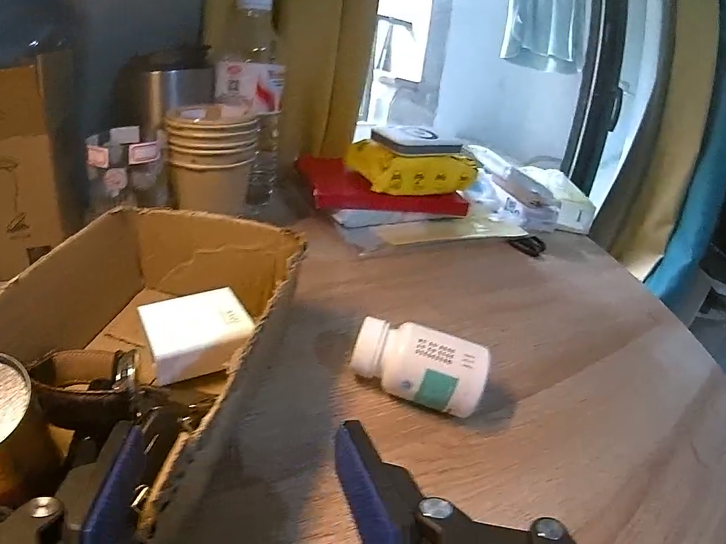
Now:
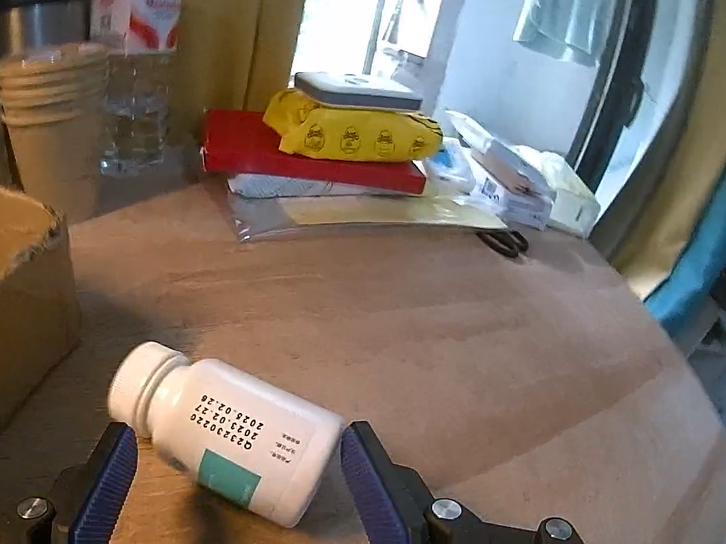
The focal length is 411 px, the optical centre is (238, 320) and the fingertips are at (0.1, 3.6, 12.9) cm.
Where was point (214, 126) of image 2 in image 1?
[316, 172]
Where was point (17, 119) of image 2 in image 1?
[195, 163]
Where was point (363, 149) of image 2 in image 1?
[427, 185]
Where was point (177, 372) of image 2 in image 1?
[393, 331]
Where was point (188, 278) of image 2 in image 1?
[336, 286]
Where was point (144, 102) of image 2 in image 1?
[264, 153]
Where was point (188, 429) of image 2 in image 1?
[414, 359]
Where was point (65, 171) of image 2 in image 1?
[231, 206]
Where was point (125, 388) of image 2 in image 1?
[364, 345]
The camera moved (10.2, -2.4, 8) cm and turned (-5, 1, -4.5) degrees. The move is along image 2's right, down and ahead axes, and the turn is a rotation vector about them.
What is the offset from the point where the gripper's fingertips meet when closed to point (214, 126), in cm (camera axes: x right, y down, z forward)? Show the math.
Match in image 1: (316, 172)
Lens distortion: too large to triangulate
Estimated depth ≈ 30.6 cm
Right of the camera ≈ -1.9 cm
Down from the camera ≈ -15.7 cm
From the fingertips = (right, down, depth) - fingertips = (-1.9, -15.7, 30.6) - (0.1, 3.6, 12.9) = (-2.0, -19.3, 17.7) cm
Is that point where the fingertips would close? no
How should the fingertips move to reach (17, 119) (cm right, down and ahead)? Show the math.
Match in image 1: (195, 163)
Lens distortion: too large to triangulate
Estimated depth ≈ 19.5 cm
Right of the camera ≈ -13.0 cm
Down from the camera ≈ -11.9 cm
From the fingertips = (right, down, depth) - fingertips = (-13.0, -11.9, 19.5) - (0.1, 3.6, 12.9) = (-13.1, -15.5, 6.6) cm
Is that point where the fingertips would close? no
